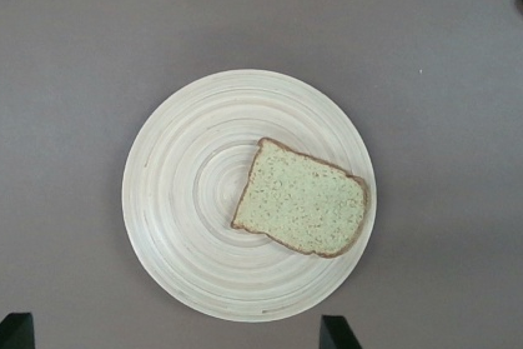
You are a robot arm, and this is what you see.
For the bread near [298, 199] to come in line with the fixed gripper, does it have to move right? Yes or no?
No

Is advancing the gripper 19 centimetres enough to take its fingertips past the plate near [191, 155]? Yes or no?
No

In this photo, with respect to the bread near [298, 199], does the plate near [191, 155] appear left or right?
Left

